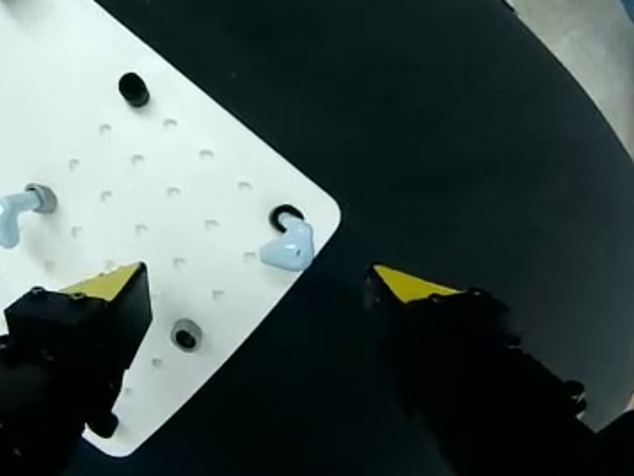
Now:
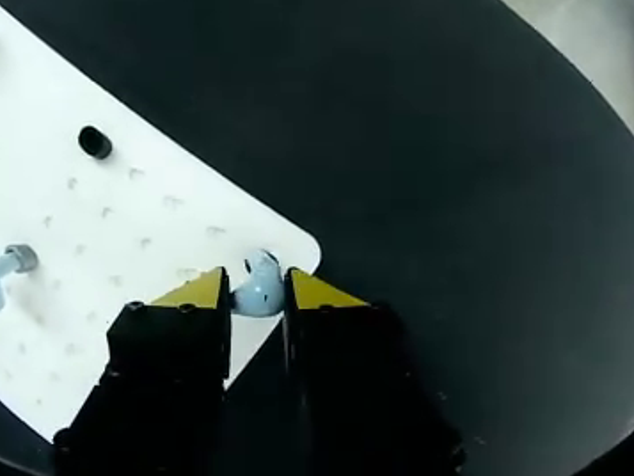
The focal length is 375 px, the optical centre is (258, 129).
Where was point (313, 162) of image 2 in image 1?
[339, 131]
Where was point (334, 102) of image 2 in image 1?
[361, 79]
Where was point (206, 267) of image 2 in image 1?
[232, 220]
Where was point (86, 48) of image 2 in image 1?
[128, 6]
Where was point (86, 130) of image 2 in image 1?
[127, 76]
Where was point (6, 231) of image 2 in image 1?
[28, 171]
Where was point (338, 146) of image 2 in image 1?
[362, 119]
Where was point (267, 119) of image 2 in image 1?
[299, 88]
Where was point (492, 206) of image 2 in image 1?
[498, 194]
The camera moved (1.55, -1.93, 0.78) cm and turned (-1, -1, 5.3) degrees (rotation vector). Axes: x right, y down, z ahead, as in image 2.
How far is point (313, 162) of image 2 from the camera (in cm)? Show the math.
In image 1: (339, 131)
Lens distortion: small
With the camera's turn undone = (339, 131) rotated by (1, 1, -5.3) degrees = (345, 117)
Disparity in y = 117 - 162 = -45 px
Pixels from centre = 117 - 129 = -12 px
Depth = (focal length * move down - pixels from centre * move ahead) / disparity = (375 * (-1.93) - (-12) * 0.78) / (-45) = (-723.75 - (-9.36)) / (-45) = -714.39 / (-45) = 15.9 cm
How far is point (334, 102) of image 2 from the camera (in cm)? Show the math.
In image 1: (361, 79)
Lens distortion: small
With the camera's turn undone = (361, 79) rotated by (1, 1, -5.3) degrees = (363, 62)
Disparity in y = 62 - 102 = -40 px
Pixels from centre = 62 - 129 = -67 px
Depth = (focal length * move down - pixels from centre * move ahead) / disparity = (375 * (-1.93) - (-67) * 0.78) / (-40) = (-723.75 - (-52.26)) / (-40) = -671.49 / (-40) = 16.8 cm
